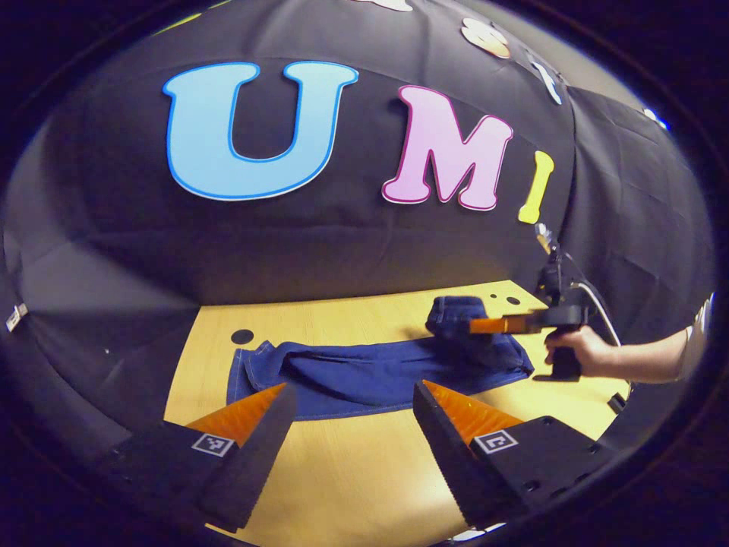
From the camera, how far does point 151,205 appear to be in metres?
0.30

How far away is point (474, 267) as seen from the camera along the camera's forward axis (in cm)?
72.7

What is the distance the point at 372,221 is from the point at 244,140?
30.9 cm

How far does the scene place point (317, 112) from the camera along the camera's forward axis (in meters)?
0.31

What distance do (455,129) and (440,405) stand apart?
1.760 ft

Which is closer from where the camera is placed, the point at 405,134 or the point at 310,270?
the point at 405,134

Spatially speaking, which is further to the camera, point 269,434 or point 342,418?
point 342,418

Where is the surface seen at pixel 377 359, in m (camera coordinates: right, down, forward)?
(0.031, 0.212, 0.497)

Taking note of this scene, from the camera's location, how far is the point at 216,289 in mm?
510

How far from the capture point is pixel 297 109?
0.956 ft

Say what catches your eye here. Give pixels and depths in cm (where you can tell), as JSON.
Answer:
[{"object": "jeans", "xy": [367, 376], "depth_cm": 45.9}, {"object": "wooden table", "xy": [351, 479]}]

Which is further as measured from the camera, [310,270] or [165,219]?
[310,270]

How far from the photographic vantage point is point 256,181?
347 millimetres

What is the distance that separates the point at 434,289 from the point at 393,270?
0.20 m

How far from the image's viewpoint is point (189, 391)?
342 millimetres

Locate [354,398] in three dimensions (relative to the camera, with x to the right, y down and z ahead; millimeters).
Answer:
(-17, 268, 404)

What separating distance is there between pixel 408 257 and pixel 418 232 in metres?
0.08

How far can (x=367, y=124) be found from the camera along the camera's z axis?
356mm
